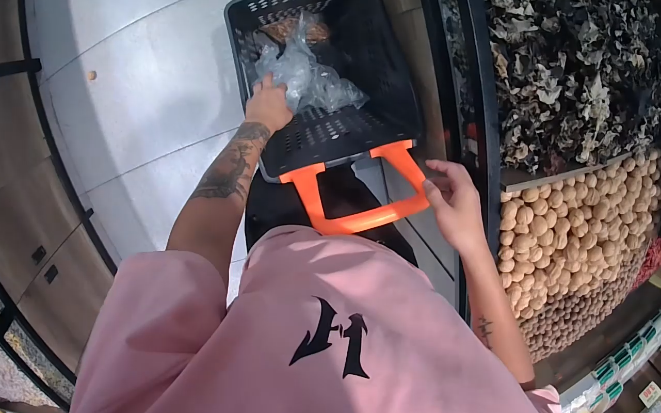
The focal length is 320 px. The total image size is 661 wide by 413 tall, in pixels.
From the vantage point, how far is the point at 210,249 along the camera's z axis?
320 millimetres

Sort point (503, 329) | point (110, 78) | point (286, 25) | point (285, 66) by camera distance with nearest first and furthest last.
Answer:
point (503, 329)
point (285, 66)
point (286, 25)
point (110, 78)

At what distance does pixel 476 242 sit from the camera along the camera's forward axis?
1.232 ft

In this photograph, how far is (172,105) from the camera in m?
1.165

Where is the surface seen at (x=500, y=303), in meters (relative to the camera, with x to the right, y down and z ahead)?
(0.222, 0.128, 0.359)

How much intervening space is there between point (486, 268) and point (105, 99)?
5.014 ft

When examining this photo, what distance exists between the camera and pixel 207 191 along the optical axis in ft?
1.165

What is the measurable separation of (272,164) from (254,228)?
0.700 ft

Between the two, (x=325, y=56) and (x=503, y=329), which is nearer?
(x=503, y=329)

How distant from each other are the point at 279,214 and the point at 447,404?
0.467 metres

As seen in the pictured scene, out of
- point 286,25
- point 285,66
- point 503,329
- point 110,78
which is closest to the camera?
point 503,329

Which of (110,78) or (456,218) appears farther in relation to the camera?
(110,78)

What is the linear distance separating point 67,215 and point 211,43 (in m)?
1.021

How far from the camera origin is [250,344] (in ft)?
0.609

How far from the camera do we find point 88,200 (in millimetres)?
1273

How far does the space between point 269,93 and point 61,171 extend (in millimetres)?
1422

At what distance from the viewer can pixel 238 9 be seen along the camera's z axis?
0.659 m

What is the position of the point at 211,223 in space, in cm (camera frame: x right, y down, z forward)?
(-13.3, 1.8, 33.5)

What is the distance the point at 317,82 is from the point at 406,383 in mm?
974

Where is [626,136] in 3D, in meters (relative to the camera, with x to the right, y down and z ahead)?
(0.589, -0.148, 0.412)

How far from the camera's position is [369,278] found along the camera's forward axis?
33.5 cm

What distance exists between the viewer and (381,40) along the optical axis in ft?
2.472
